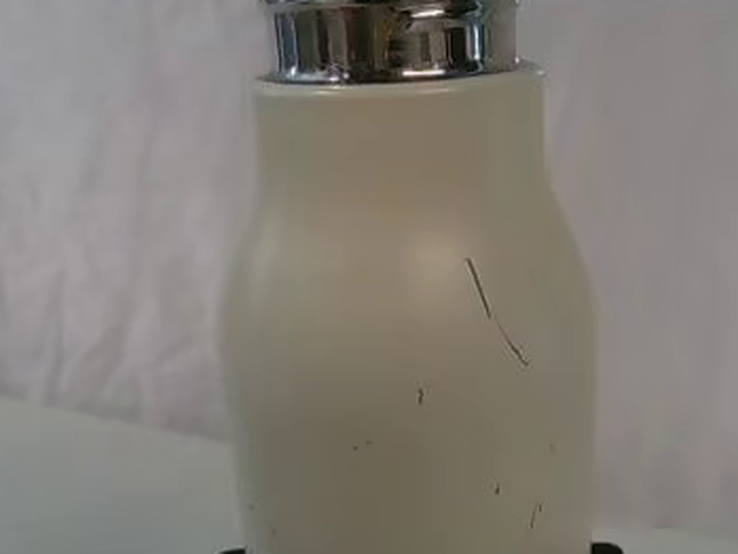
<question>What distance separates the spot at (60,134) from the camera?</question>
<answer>about 60.0 cm</answer>
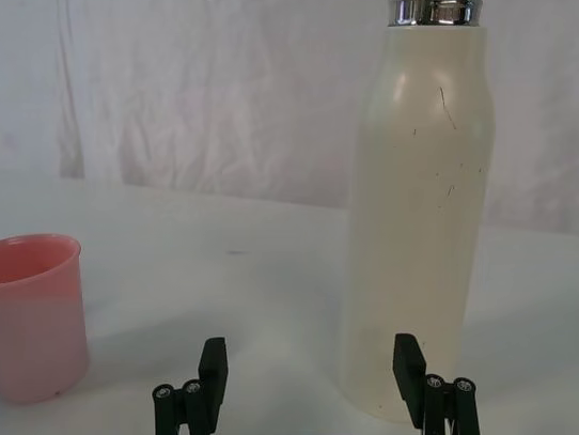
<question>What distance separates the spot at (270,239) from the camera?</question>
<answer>about 47.2 cm</answer>
